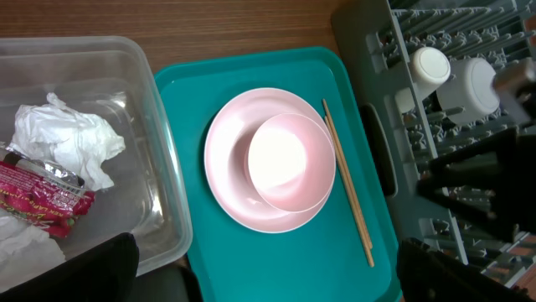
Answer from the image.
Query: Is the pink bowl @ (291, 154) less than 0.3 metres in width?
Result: Yes.
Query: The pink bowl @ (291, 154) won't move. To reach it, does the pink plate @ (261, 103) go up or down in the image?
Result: Down.
